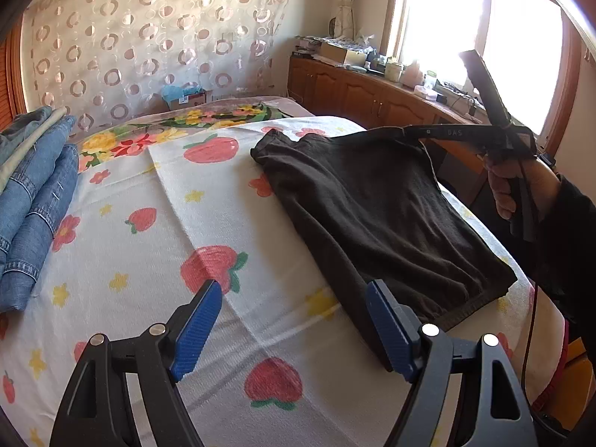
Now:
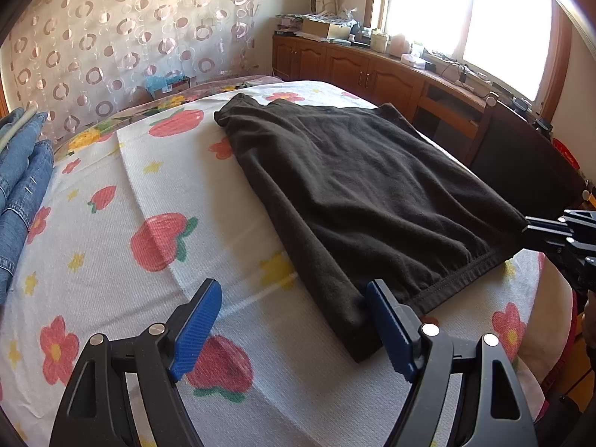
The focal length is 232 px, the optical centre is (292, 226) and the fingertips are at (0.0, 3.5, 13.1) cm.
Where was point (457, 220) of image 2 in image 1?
[458, 264]
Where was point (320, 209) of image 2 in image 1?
[354, 251]
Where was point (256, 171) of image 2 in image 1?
[298, 212]
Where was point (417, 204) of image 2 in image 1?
[430, 251]
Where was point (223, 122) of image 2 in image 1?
[261, 160]
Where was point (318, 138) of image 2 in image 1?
[348, 184]
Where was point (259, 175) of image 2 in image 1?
[302, 216]
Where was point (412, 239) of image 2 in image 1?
[425, 282]
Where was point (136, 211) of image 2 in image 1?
[183, 240]
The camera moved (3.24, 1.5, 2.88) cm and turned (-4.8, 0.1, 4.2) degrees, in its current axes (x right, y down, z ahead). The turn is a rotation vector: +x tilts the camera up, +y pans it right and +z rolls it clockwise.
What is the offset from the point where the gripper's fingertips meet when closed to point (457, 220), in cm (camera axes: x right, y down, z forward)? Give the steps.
Same point in image 1: (458, 264)
Lens distortion: too large to triangulate
Estimated depth ≈ 15.8 cm
Right of the camera ≈ 13.7 cm
Down from the camera ≈ -0.5 cm
From the fingertips = (right, down, depth) - fingertips = (13.7, -0.5, 15.8) - (0.0, 3.5, 13.1) = (13.7, -4.0, 2.7) cm
If I closed now, would that point be between the fingertips? no
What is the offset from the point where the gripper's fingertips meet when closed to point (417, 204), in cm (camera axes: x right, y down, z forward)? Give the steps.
Same point in image 1: (430, 251)
Lens distortion: too large to triangulate
Estimated depth ≈ 16.7 cm
Right of the camera ≈ 10.1 cm
Down from the camera ≈ -1.8 cm
From the fingertips = (right, down, depth) - fingertips = (10.1, -1.8, 16.7) - (0.0, 3.5, 13.1) = (10.1, -5.3, 3.6) cm
If I closed now, would that point be between the fingertips? no
